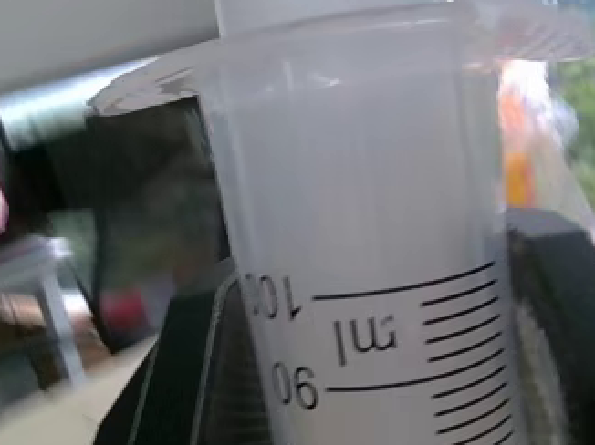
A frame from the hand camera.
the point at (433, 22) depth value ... 76 mm
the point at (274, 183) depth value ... 80 mm
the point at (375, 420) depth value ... 81 mm
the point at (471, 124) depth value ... 81 mm
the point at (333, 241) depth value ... 78 mm
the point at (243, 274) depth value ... 87 mm
